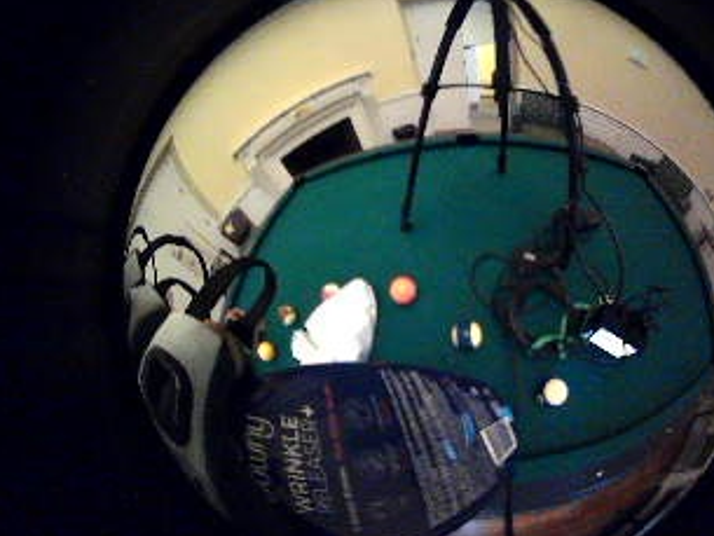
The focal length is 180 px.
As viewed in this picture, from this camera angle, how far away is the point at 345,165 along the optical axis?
1.112 meters

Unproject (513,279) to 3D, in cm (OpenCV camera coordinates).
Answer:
(33.7, 2.5, 28.7)

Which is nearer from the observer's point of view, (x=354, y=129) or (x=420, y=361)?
(x=420, y=361)

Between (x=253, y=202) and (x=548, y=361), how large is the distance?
287.4cm

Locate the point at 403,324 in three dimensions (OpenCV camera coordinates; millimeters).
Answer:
(102, 129, 382)

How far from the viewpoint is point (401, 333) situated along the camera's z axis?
0.373 meters

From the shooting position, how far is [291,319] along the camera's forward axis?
1.785 feet

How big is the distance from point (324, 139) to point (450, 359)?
2.540 meters

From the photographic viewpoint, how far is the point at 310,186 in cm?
122.6

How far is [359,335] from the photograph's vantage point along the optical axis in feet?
1.249

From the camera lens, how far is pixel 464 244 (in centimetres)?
41.2

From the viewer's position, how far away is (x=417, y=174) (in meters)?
0.702

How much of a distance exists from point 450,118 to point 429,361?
8.587 feet

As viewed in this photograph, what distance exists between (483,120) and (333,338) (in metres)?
2.795

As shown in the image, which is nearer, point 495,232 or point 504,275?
point 504,275

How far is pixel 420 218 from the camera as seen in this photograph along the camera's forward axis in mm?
538

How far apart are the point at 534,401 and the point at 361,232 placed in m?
0.670

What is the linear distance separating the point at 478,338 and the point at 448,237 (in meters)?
0.296

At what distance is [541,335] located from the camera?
0.207m

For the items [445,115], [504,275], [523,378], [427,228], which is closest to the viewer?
[523,378]

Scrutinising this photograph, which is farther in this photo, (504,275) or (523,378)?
(504,275)

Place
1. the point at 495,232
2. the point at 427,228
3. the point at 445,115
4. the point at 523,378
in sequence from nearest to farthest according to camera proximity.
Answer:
1. the point at 523,378
2. the point at 495,232
3. the point at 427,228
4. the point at 445,115

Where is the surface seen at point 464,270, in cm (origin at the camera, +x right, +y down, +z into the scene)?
(25.5, 0.5, 37.4)
